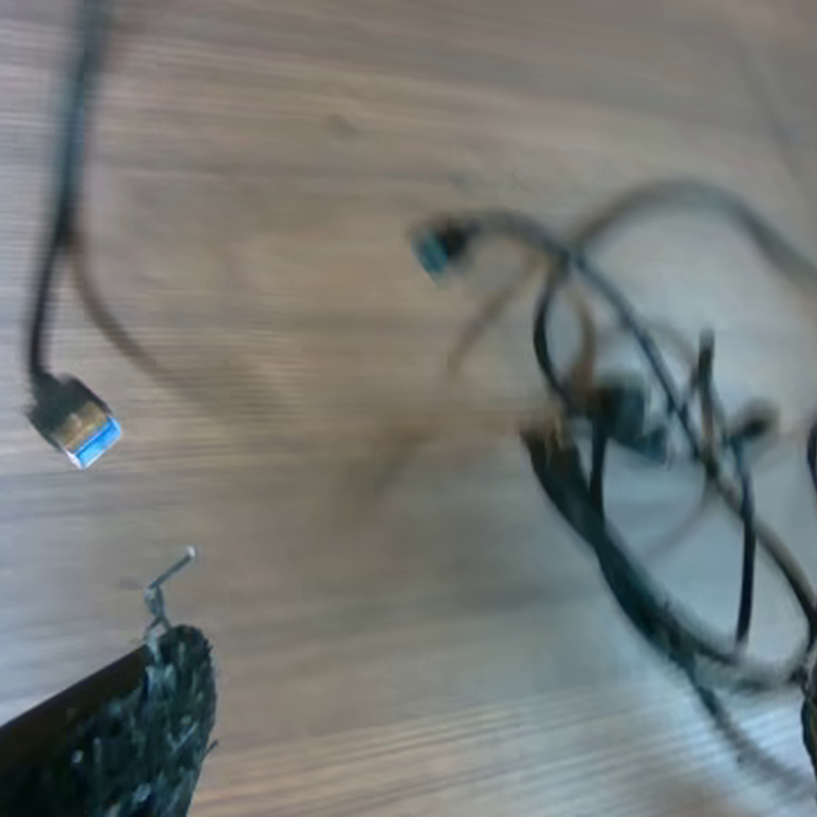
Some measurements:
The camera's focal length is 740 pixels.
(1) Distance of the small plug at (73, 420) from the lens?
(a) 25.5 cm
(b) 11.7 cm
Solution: (a)
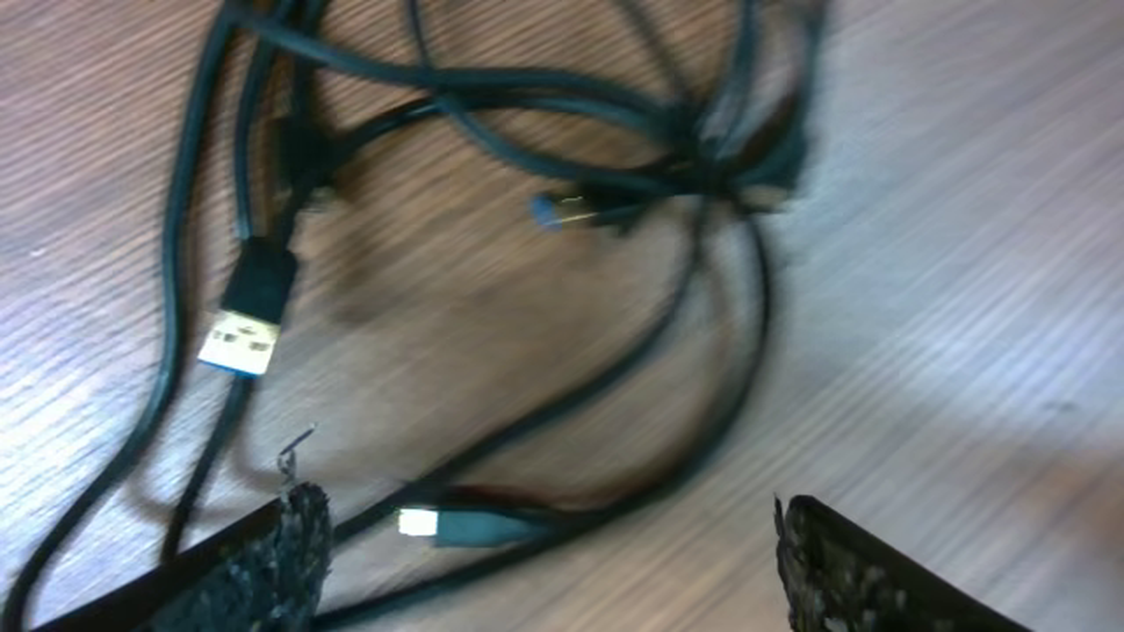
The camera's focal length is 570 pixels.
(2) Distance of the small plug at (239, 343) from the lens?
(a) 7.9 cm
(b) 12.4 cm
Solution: (b)
